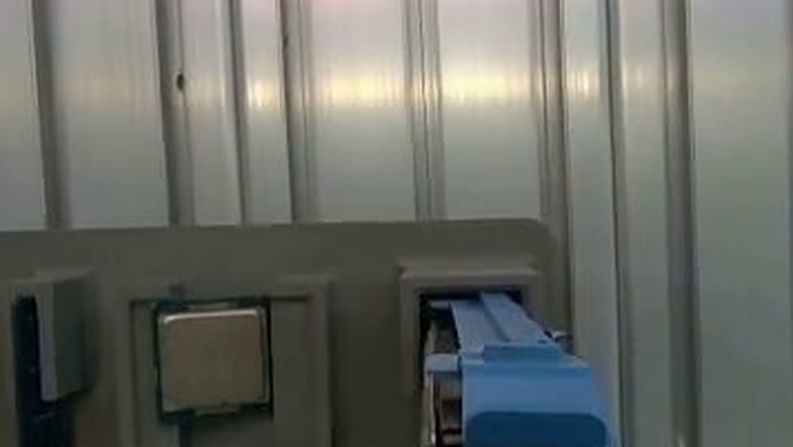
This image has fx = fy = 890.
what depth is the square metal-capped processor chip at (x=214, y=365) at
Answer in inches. Depth: 10.6 in.
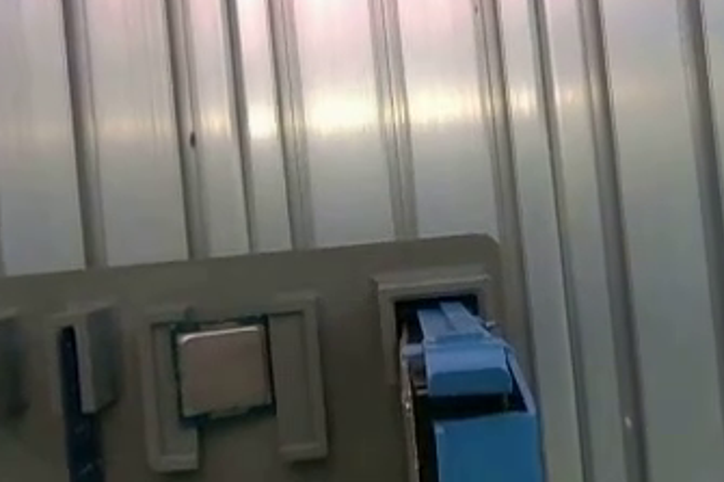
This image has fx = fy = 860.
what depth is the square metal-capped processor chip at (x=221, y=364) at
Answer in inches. Depth: 12.3 in.
